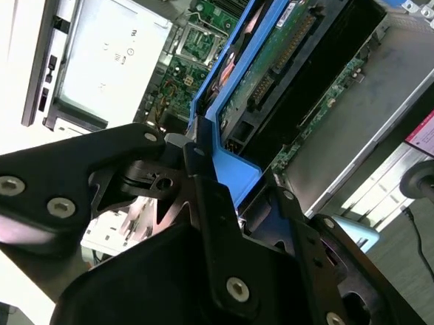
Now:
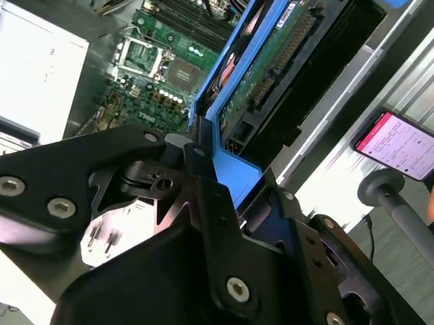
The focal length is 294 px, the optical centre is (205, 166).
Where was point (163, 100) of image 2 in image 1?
hidden
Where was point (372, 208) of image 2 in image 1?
[413, 200]
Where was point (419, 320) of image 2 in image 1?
on the gripper
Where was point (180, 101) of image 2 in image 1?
hidden
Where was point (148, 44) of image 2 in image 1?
[207, 31]
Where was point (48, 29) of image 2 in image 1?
[133, 9]
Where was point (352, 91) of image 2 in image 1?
out of view
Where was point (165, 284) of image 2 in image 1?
on the gripper
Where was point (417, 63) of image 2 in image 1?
out of view
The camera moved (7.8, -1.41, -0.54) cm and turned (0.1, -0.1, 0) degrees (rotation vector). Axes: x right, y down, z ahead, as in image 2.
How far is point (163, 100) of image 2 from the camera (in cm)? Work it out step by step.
Same point in image 1: hidden, so can't triangulate
Depth by eye ≈ 43.7 cm
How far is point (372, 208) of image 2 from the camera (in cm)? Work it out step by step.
Same point in image 1: (413, 200)
Lens distortion: small
With the camera's turn undone = (413, 200) rotated by (-0.1, 0.1, 0) degrees = (414, 201)
Disparity in x = 414 - 372 = 42 px
Pixels from centre = 414 - 205 = 209 px
Depth = (focal length * move right - pixels from centre * move ahead) / disparity = (294 * 7.8 - 209 * (-0.54)) / 42 = (2293.2 - (-112.86)) / 42 = 2406.06 / 42 = 57.3 cm
